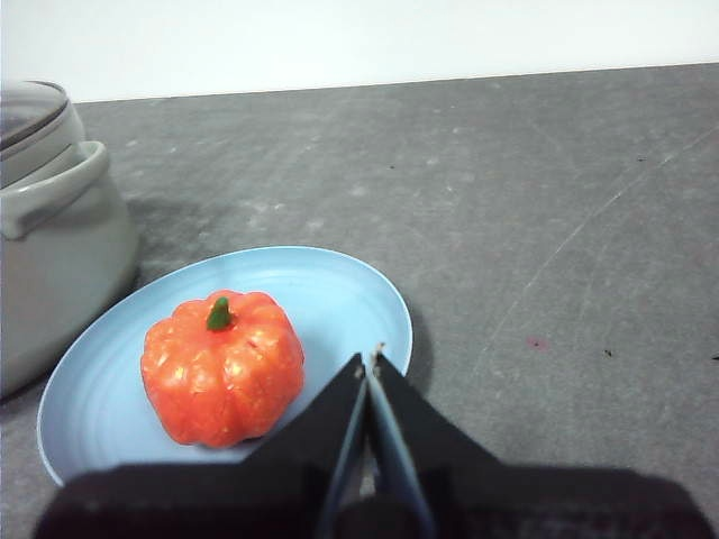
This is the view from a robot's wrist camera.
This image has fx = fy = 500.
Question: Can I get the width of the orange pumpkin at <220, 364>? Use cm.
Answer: About 7.4 cm.

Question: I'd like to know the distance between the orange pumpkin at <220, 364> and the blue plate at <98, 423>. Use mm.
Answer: About 97 mm.

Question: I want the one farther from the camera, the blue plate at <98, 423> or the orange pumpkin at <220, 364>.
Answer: The blue plate.

